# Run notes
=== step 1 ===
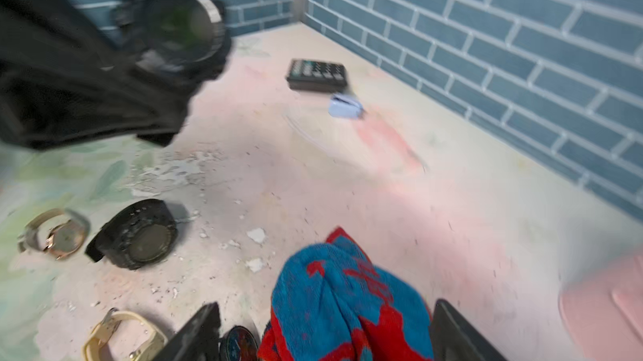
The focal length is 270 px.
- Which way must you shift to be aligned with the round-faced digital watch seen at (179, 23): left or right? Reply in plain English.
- That's left.
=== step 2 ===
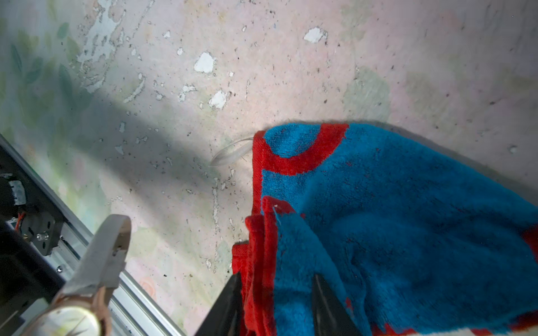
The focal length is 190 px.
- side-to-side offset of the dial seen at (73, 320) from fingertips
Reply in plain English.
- Should be 8.3 cm to the left.
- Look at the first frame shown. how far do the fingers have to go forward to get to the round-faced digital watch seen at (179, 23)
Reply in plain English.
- About 9.0 cm along the axis.
